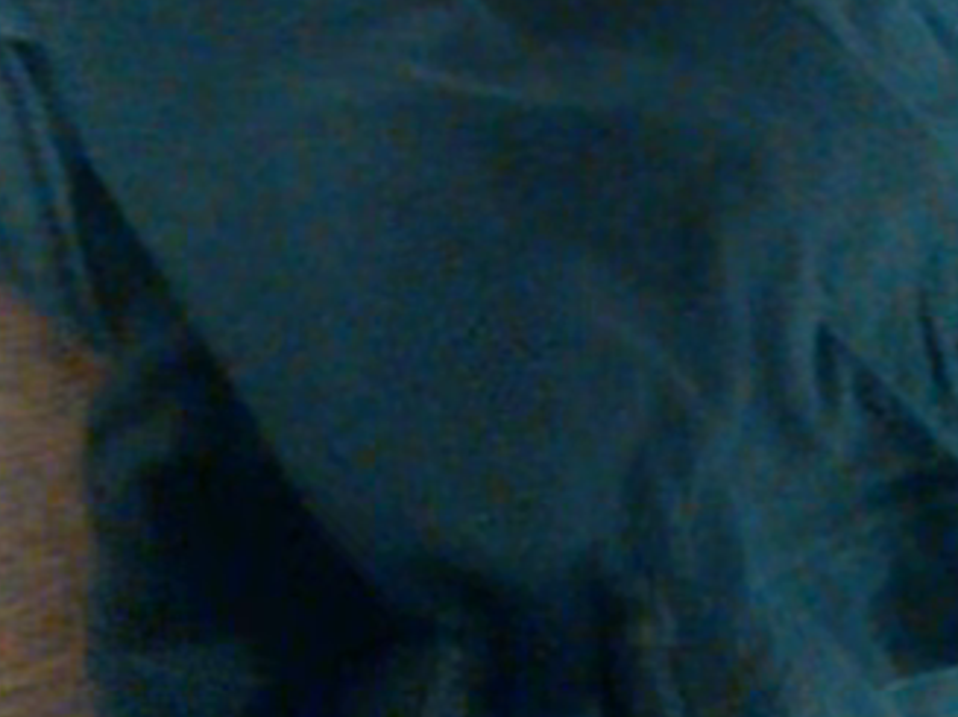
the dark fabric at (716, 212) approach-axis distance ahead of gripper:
2.7 inches.
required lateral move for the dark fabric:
Right.
